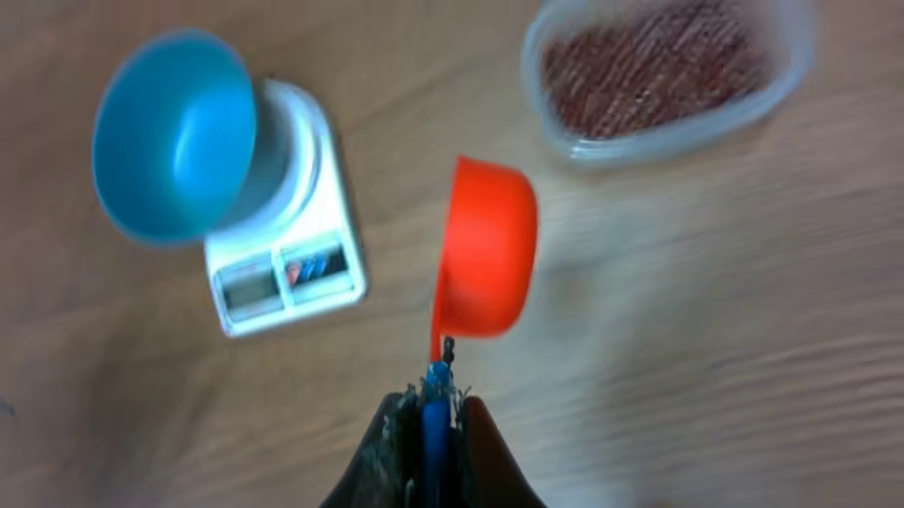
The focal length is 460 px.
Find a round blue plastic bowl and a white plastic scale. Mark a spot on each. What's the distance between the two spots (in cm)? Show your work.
Round blue plastic bowl: pixel (177, 115), depth ~ 42.2 cm
White plastic scale: pixel (284, 256), depth ~ 41.4 cm
Offset across the image ~ 16.6 cm
Depth offset = 42.2 - 41.4 = 0.8 cm
Total distance = sqrt(offset across the image**2 + depth offset**2) = sqrt(16.6**2 + 0.8**2) = 16.6 cm
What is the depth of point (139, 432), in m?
0.479
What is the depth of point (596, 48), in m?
0.322
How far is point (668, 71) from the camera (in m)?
0.316
